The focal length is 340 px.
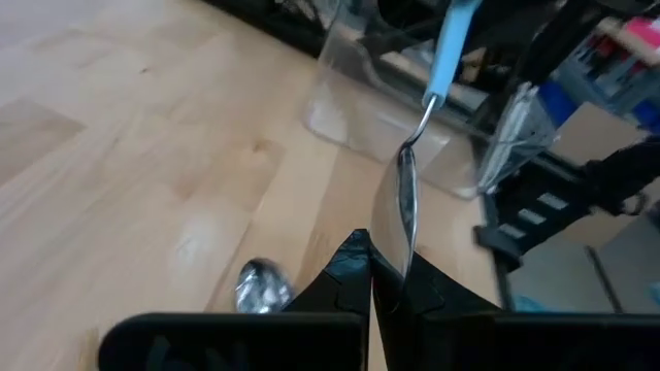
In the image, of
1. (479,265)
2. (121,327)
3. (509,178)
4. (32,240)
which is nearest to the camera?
(121,327)

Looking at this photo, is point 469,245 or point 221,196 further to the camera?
point 469,245

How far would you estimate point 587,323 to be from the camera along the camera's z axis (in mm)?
35

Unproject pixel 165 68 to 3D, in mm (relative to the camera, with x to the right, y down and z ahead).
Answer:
(-166, -119, 330)

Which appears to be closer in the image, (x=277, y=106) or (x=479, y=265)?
(x=479, y=265)

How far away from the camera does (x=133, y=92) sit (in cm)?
29.2

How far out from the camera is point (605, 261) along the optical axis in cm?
212.4

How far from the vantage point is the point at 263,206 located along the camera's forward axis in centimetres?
26.6

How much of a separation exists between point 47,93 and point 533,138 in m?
0.48

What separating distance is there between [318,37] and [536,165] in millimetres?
390

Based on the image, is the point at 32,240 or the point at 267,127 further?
the point at 267,127

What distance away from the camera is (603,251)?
7.197ft

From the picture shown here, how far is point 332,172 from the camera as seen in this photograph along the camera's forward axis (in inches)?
12.96

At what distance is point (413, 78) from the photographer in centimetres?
49.2

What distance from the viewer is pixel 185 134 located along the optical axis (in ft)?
0.93

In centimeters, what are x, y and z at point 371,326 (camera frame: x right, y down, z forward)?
(2.8, 9.7, 23.5)

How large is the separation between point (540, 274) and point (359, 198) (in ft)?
6.18

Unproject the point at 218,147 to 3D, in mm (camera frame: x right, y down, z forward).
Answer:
(-99, -35, 288)

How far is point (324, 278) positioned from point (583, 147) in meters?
2.15

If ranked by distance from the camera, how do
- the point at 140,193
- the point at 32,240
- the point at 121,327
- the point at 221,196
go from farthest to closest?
the point at 221,196, the point at 140,193, the point at 32,240, the point at 121,327

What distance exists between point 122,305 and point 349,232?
0.551 feet

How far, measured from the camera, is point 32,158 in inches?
8.50

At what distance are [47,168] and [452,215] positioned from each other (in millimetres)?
351
